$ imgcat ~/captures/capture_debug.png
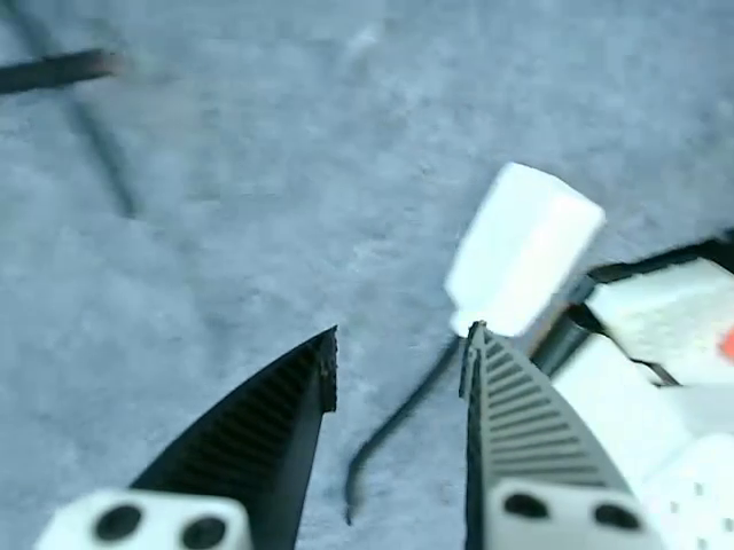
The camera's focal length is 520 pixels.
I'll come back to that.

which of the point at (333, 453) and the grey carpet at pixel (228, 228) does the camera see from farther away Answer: The point at (333, 453) is deeper.
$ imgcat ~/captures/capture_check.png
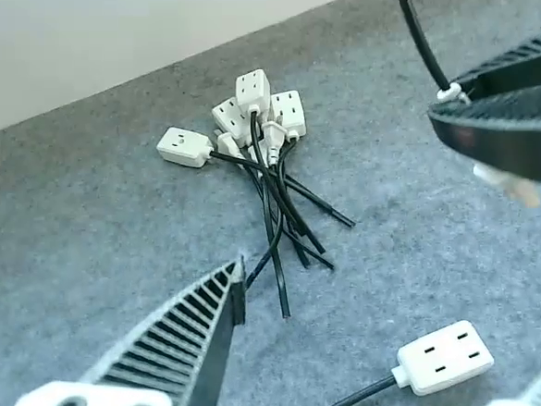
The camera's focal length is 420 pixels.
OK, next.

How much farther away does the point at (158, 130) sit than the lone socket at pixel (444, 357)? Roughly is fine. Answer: Roughly 19 cm.
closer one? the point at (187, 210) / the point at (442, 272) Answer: The point at (442, 272) is closer.
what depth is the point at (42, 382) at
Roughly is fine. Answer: I'd say 31 cm.
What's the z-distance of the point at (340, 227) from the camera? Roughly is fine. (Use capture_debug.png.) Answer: Somewhere near 16 cm.
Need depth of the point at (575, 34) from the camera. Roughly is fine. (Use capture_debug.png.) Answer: I'd say 14 cm.
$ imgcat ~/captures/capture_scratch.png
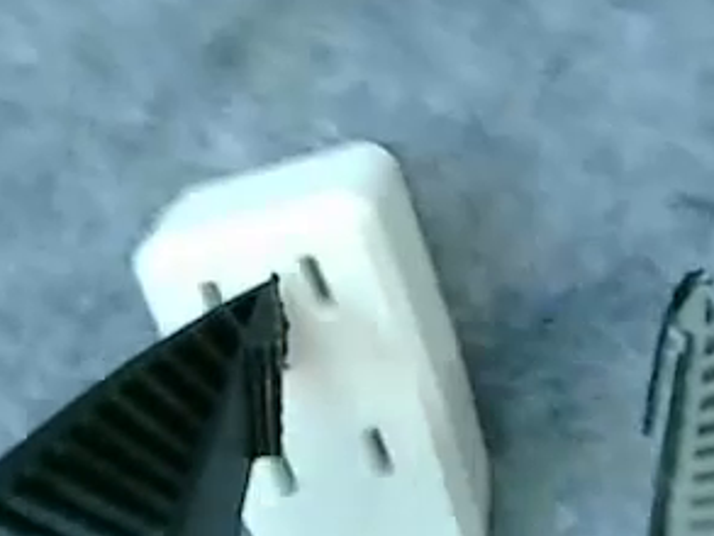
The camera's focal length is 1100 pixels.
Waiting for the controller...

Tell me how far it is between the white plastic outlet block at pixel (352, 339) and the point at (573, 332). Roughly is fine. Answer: Around 3 cm.
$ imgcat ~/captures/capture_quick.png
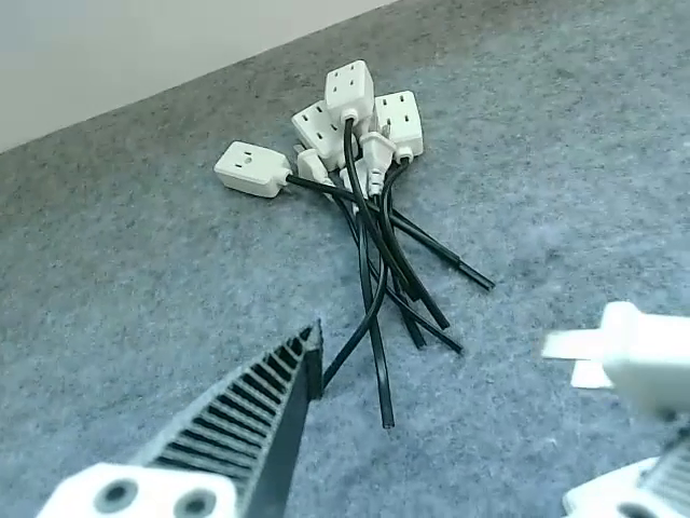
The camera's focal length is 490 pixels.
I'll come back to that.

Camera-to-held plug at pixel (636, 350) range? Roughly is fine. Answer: That's 9 cm.
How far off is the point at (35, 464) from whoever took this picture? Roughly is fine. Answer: Maybe 27 cm.
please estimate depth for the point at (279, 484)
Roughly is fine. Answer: Somewhere near 10 cm.
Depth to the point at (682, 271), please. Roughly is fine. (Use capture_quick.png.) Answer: 25 cm, roughly.
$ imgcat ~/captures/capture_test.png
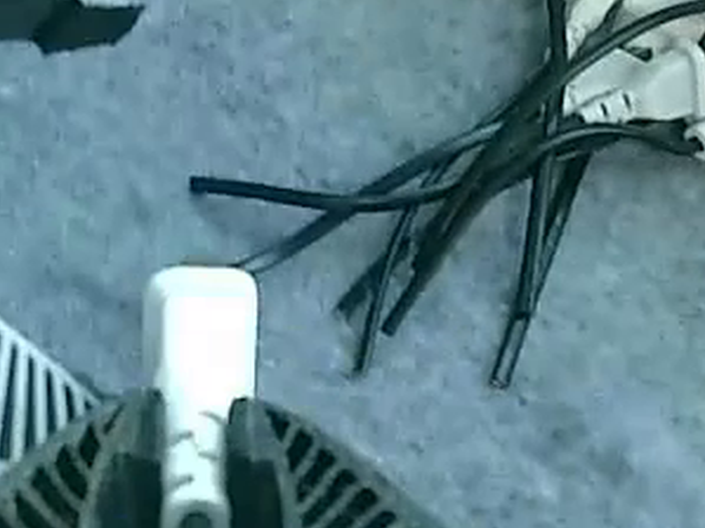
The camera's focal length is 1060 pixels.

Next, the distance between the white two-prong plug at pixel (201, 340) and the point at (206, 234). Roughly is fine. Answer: That's roughly 16 cm.
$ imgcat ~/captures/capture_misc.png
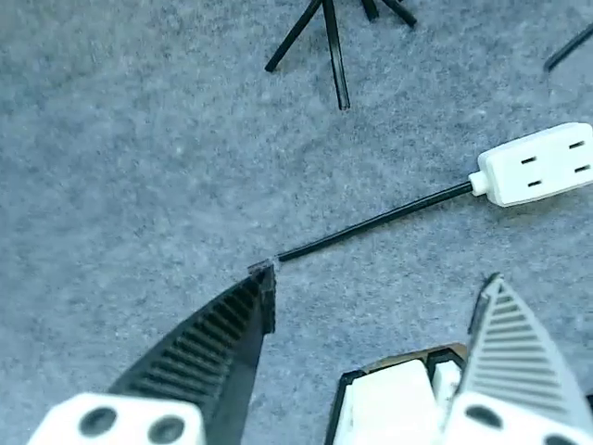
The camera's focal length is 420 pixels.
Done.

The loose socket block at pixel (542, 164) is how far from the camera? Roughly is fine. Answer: 20 cm, roughly.
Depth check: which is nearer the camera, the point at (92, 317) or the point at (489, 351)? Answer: The point at (489, 351) is nearer.
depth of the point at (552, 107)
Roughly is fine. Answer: Maybe 21 cm.
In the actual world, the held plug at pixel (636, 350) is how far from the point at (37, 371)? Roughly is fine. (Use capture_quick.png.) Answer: About 33 cm apart.
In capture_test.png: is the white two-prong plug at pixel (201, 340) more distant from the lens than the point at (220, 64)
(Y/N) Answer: N
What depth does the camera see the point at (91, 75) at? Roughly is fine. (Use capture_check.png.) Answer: 49 cm.
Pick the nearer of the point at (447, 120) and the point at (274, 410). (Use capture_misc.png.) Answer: The point at (447, 120), I think.
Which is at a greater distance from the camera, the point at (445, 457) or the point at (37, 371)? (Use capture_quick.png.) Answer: The point at (37, 371) lies farther out.
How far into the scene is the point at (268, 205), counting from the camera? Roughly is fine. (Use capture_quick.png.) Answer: Approximately 34 cm.
